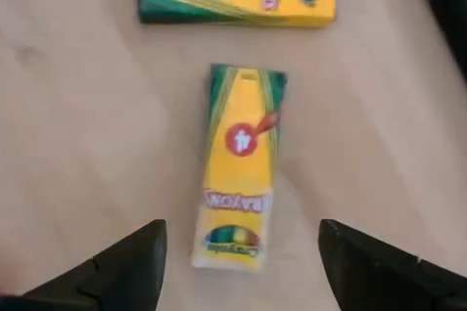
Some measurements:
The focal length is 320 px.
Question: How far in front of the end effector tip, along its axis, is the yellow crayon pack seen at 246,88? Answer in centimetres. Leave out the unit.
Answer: 5.5

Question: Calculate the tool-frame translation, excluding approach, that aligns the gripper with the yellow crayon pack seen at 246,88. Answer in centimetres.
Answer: right by 0.5 / up by 4.3

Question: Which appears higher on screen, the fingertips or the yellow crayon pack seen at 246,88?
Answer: the yellow crayon pack seen at 246,88

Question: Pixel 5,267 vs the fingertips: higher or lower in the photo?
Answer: lower

